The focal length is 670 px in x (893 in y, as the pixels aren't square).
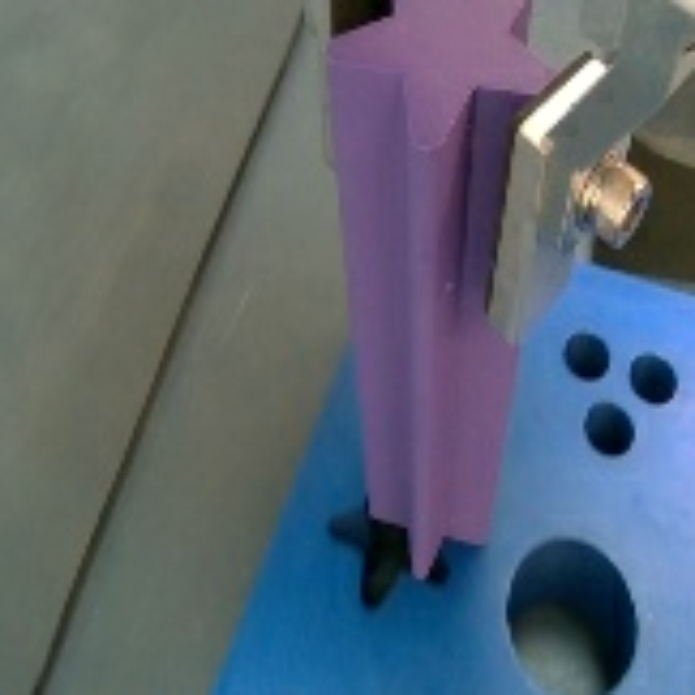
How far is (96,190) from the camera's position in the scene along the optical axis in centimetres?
34.1

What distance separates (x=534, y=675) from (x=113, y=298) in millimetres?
232

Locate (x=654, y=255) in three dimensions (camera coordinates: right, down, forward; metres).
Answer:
(0.158, -0.036, 0.335)

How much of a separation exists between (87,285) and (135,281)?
0.024 meters

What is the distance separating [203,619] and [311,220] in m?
0.177

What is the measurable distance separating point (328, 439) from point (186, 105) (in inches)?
7.78

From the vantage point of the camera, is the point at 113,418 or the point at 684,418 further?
the point at 113,418

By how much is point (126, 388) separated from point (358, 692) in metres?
0.171

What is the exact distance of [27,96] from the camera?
328 millimetres

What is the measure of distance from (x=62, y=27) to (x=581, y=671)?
33.1cm

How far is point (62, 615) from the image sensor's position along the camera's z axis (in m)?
0.293

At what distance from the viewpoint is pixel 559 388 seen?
0.261 meters

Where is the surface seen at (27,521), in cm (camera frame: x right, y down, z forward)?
(-13.4, 5.5, 29.0)

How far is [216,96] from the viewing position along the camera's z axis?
15.86 inches

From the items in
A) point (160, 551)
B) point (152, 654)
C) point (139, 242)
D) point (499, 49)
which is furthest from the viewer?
point (139, 242)

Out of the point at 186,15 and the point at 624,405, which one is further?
the point at 186,15

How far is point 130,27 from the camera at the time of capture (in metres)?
0.374

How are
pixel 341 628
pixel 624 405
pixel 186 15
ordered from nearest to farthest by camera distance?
pixel 341 628
pixel 624 405
pixel 186 15

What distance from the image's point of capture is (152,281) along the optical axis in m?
0.351

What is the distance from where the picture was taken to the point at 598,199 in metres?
0.104

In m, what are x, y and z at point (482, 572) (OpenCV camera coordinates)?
(0.048, 0.059, 0.233)

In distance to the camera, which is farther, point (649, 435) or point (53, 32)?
point (53, 32)

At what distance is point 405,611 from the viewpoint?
0.230 metres
